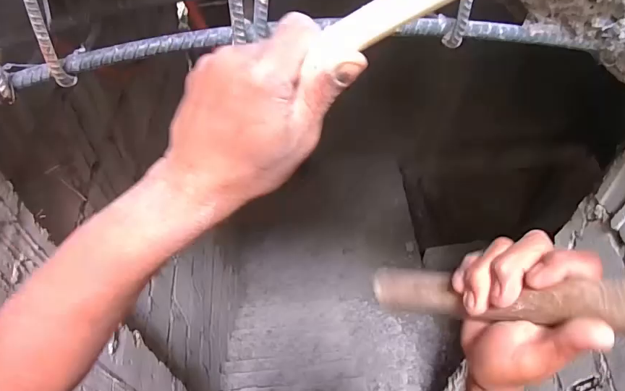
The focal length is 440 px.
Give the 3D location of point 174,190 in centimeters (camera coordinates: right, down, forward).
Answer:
(-8.3, -0.4, 25.9)

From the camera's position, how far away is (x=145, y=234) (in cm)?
25.4

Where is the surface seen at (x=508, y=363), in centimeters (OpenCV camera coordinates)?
(12.1, 9.9, 23.8)

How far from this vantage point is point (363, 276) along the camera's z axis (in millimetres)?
2993

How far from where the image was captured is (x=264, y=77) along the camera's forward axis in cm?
23.8

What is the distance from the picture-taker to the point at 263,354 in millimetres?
2324

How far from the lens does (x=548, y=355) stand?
215mm

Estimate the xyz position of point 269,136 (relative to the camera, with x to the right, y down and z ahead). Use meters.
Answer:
(-0.024, -0.034, 0.250)

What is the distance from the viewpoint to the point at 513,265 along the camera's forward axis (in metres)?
0.25

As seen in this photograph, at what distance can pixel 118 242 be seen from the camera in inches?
10.03

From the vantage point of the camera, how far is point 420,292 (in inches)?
13.63

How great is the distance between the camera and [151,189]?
264 mm
